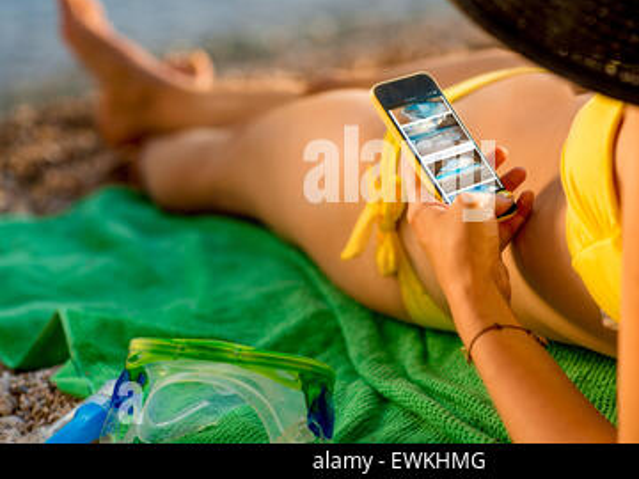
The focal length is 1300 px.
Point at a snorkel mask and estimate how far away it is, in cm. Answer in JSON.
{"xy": [219, 394], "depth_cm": 89.4}
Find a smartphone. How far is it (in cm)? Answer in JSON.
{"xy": [437, 139], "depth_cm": 91.5}
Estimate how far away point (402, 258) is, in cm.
100.0
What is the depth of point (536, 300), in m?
0.929
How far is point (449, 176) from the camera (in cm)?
89.0
